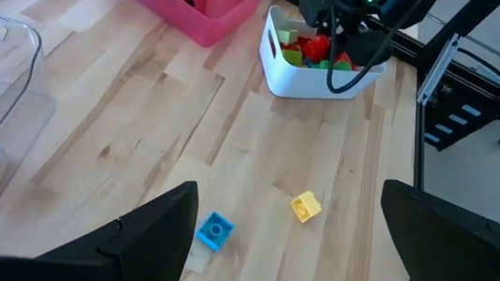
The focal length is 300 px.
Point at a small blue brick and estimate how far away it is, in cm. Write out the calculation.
Position in the image: (215, 230)
Edge pixels: (206, 243), (225, 219)
Span in the image = √((225 - 206)² + (243 - 219)²) = 31 px
Physical span ≈ 3.5 cm
Distance from the camera = focal length · physical span / span in the image = 300 · 3.5 / 31 = 33.9 cm
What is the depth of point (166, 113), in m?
0.434
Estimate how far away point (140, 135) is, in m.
0.406
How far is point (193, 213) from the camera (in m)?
0.102
